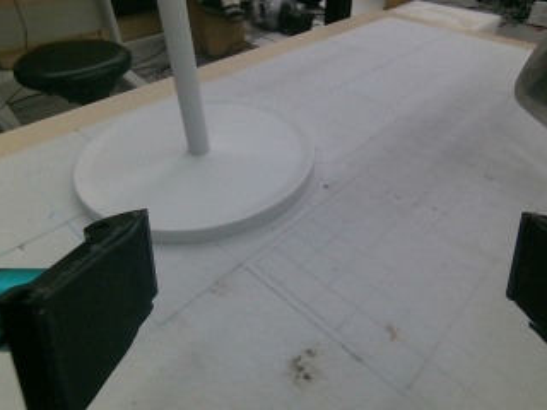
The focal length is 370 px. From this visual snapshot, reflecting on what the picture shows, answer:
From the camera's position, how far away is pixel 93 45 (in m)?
1.166

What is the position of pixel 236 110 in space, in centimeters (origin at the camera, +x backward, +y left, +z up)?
(-39.6, 3.8, 10.1)

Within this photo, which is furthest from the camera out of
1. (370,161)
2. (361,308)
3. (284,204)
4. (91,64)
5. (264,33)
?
(264,33)

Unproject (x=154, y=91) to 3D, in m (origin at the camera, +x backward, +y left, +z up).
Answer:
(-0.467, 0.146, 0.141)

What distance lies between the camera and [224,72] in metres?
0.501

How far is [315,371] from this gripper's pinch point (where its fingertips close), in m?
0.120

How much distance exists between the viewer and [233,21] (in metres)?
2.120

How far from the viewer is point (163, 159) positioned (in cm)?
33.1

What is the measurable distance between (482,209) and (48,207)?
348 mm

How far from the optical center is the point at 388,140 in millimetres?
367

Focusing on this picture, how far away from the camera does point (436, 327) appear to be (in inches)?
8.47

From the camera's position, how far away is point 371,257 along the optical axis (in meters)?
0.256

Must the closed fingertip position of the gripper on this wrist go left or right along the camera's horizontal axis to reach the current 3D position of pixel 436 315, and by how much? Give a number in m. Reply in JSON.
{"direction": "right", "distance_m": 0.084}

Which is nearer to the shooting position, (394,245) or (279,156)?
(394,245)

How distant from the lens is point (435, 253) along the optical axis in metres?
0.257

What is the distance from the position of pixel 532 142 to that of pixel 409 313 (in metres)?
0.263

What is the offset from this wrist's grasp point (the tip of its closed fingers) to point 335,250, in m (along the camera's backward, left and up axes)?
(-0.149, -0.029, -0.025)

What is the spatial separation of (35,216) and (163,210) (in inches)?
4.14

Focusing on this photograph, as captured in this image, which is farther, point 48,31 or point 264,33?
point 264,33

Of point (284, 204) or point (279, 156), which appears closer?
point (284, 204)

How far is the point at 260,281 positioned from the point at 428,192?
16.4 centimetres

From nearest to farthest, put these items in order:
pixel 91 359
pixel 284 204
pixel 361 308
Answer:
pixel 91 359, pixel 361 308, pixel 284 204

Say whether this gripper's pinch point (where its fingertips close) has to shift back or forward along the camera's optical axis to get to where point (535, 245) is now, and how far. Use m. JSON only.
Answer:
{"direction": "back", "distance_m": 0.041}

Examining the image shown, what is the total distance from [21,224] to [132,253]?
0.864ft

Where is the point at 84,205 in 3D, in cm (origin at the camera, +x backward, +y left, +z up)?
(-29.4, 14.5, -0.1)

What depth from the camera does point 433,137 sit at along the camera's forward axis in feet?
1.213

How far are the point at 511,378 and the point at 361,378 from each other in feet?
0.268
